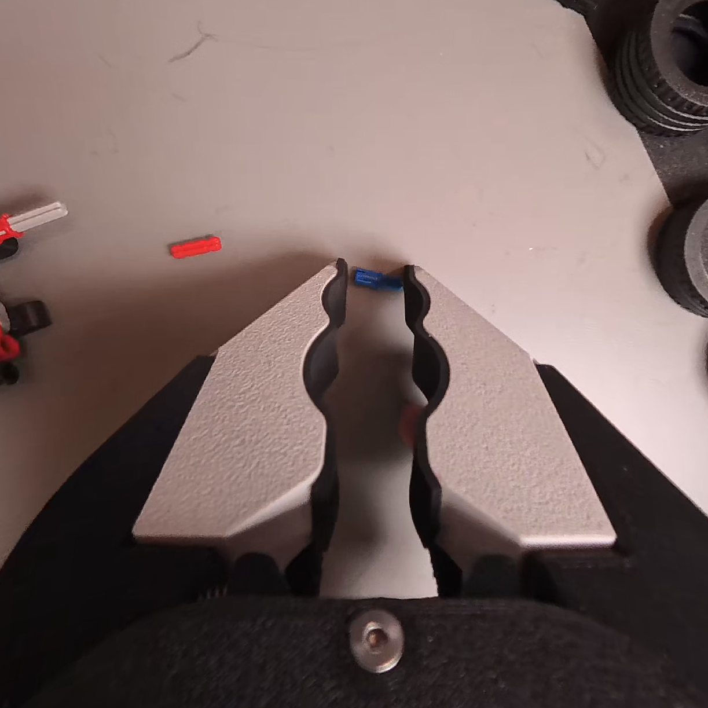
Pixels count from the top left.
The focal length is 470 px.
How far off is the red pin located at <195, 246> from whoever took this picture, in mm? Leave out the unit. 150
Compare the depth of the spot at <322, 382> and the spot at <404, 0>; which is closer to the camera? spot at <322, 382>
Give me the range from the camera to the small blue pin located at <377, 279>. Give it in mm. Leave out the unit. 151
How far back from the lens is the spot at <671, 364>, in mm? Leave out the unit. 152
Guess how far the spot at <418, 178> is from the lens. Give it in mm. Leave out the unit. 150
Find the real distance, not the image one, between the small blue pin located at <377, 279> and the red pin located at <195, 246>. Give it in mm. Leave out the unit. 60
